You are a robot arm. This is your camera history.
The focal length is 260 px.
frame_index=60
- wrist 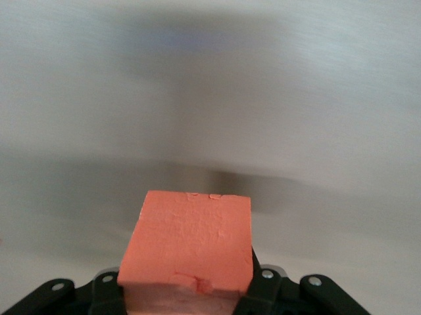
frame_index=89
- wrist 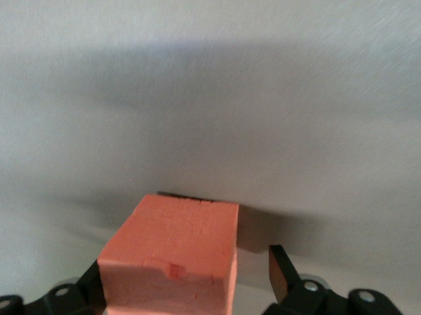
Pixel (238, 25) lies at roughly 0.116 meters from the camera.
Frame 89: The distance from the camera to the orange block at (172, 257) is 0.111 meters.
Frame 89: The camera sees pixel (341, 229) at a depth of 0.141 meters.
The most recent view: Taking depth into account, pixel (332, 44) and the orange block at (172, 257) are 0.117 meters apart.
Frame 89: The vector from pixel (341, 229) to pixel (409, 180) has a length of 0.042 meters.
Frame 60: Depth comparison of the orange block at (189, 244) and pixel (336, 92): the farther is pixel (336, 92).
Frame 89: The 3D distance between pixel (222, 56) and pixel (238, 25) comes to 0.015 meters.
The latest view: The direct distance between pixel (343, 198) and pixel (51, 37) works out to 0.186 meters.
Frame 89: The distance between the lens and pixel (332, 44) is 0.111 meters.
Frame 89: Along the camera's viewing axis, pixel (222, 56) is 0.123 meters out.
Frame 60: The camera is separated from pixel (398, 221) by 0.181 meters.
